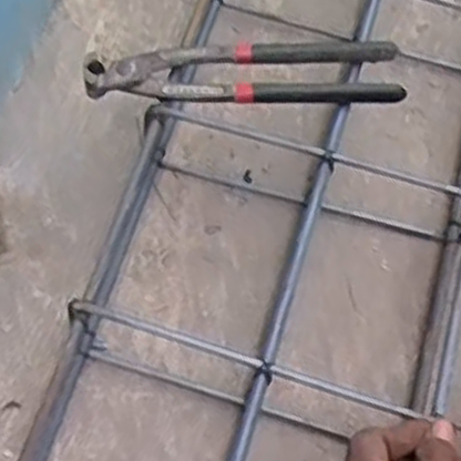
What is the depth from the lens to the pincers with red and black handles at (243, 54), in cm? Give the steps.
Opposite edges: (85, 90), (401, 86)
True size across the view ≈ 21.9 cm
Size in pixels = √((401 - 85)² + (90 - 86)²) = 316 px
Focal length ≈ 880 px
Distance = focal length · true size / size in pixels = 880 · 21.9 / 316 = 61.0 cm
